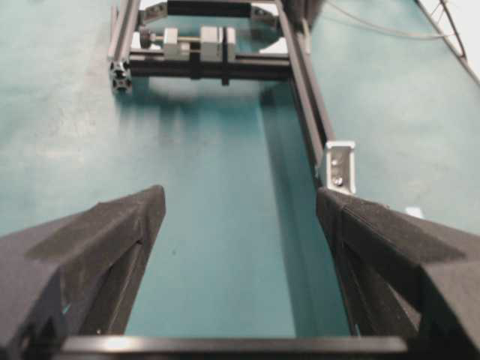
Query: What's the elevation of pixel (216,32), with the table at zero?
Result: It's 58 mm up.
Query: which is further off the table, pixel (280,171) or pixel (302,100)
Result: It's pixel (302,100).
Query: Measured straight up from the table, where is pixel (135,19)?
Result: Its height is 38 mm.
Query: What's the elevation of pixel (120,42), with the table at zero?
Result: It's 36 mm up.
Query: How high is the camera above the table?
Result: It's 262 mm up.
